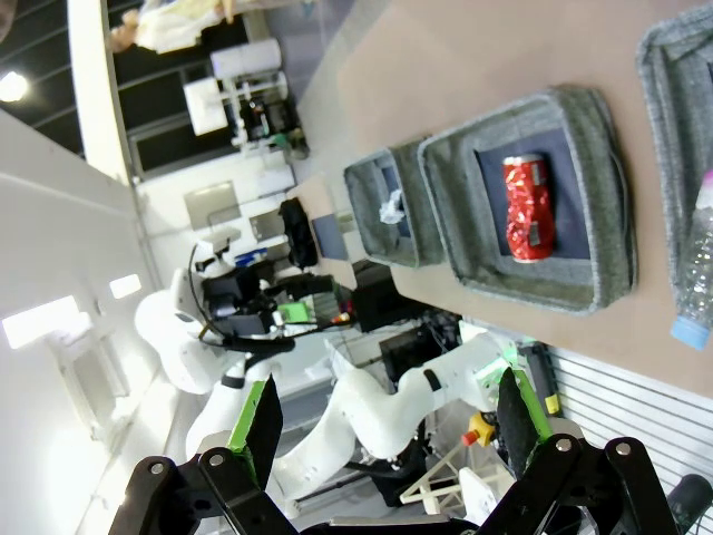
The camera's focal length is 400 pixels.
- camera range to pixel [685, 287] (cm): 23
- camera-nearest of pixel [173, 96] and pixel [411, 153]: pixel [411, 153]
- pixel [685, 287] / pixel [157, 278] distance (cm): 589
